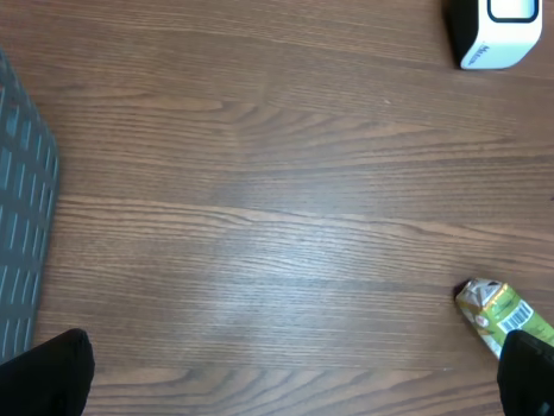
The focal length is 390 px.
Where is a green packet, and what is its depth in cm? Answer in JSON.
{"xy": [497, 313], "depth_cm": 37.8}
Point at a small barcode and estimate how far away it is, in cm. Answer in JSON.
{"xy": [521, 314], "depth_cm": 37.7}
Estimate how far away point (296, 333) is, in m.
0.391
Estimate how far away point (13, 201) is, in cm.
28.0
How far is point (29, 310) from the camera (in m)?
0.328
